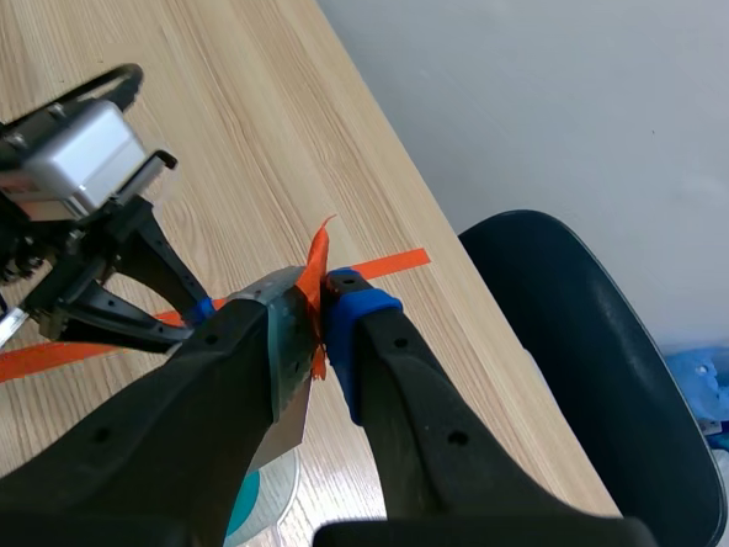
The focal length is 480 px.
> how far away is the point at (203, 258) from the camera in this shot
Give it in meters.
about 0.436 meters
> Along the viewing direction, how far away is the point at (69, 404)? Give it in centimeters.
about 33.4 centimeters
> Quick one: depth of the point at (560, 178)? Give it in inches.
about 44.8 inches
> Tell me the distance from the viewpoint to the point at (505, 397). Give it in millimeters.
about 523 millimeters
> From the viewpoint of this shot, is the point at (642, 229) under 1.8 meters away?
yes
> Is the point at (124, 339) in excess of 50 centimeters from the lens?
no
